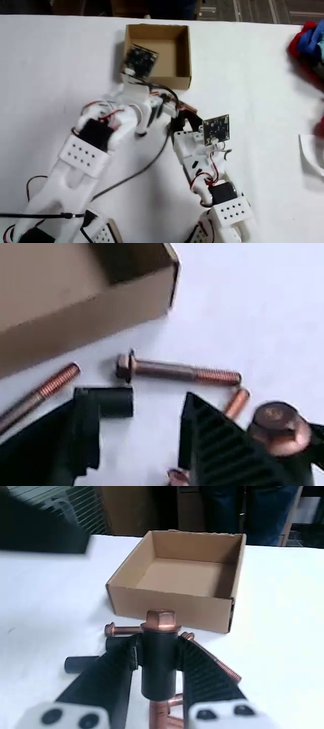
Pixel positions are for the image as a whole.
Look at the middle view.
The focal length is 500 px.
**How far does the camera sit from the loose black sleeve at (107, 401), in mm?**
Close to 294 mm.

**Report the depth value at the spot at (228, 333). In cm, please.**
About 33.6 cm from the camera.

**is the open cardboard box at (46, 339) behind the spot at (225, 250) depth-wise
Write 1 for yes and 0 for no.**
0

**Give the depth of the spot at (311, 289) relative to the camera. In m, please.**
It's 0.358 m away.

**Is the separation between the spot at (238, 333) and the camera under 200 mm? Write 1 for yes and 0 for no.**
0

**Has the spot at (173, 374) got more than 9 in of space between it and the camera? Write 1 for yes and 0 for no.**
1

